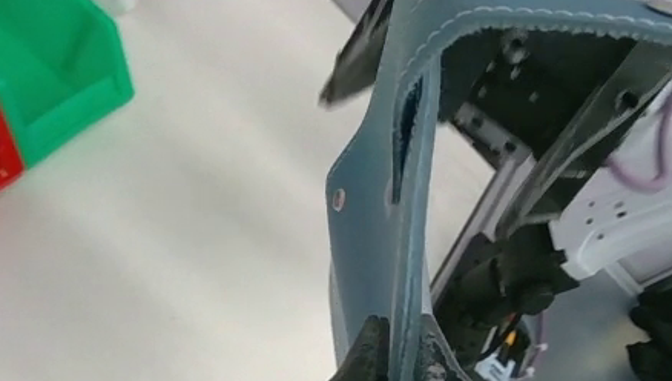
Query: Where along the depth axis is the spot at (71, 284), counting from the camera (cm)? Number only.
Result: 50.4
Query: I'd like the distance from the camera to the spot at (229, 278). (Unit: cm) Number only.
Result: 57.8
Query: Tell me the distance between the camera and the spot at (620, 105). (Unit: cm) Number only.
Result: 26.6
